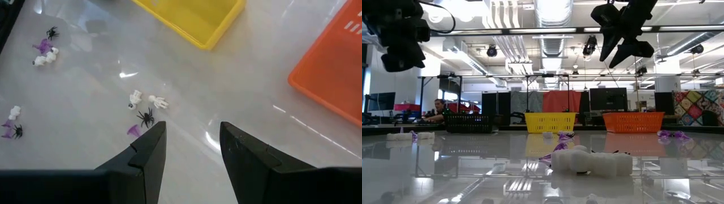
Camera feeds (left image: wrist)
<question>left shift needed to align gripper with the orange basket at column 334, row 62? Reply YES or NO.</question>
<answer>NO</answer>
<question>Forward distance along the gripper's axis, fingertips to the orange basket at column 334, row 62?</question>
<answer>~13.7 cm</answer>
